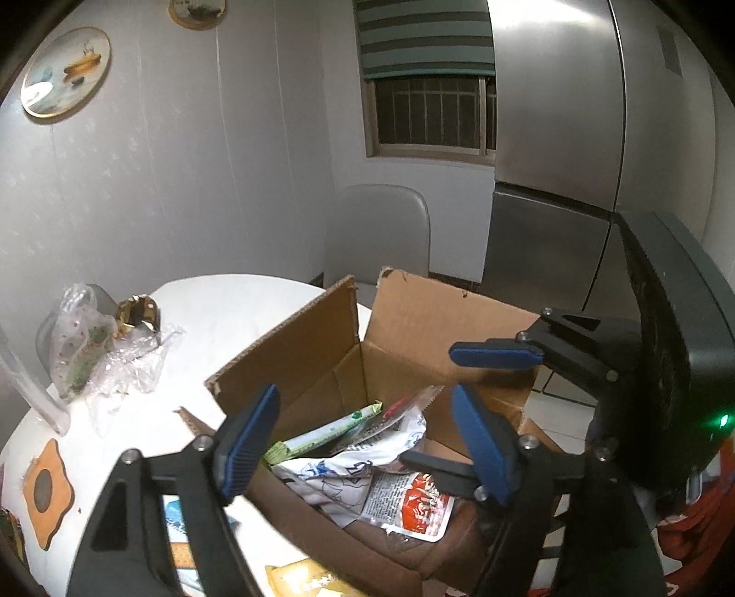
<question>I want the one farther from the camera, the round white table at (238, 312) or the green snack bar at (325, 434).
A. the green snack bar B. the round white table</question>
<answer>B</answer>
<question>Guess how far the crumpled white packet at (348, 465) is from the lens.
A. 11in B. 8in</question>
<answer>B</answer>
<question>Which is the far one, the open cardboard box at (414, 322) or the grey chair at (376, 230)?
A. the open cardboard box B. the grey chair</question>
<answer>B</answer>
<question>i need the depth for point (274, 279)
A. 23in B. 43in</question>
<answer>A</answer>
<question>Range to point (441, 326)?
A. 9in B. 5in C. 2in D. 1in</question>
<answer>A</answer>
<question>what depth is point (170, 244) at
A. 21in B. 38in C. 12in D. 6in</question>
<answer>B</answer>
